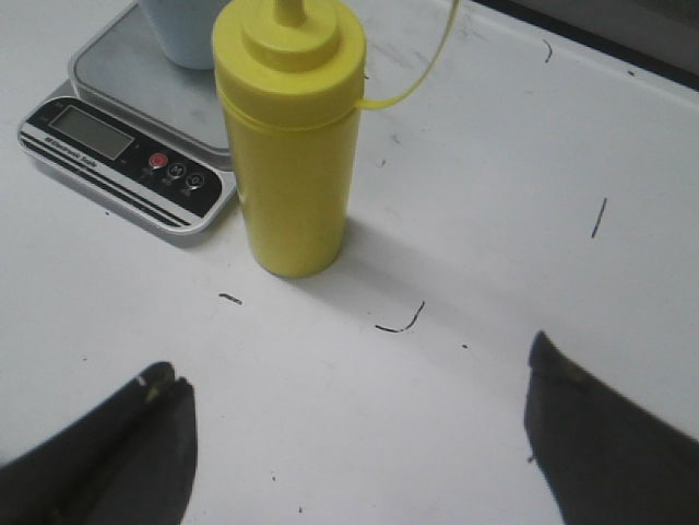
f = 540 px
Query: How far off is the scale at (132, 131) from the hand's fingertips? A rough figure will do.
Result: About 30 centimetres
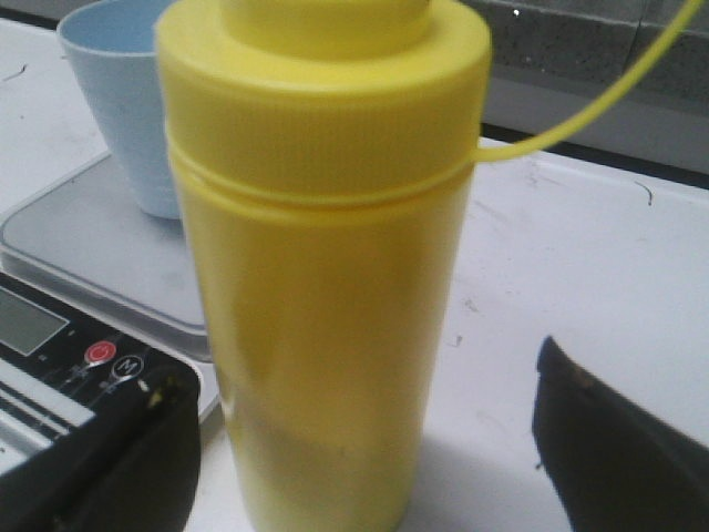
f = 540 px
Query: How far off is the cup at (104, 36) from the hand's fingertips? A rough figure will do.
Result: About 21 centimetres
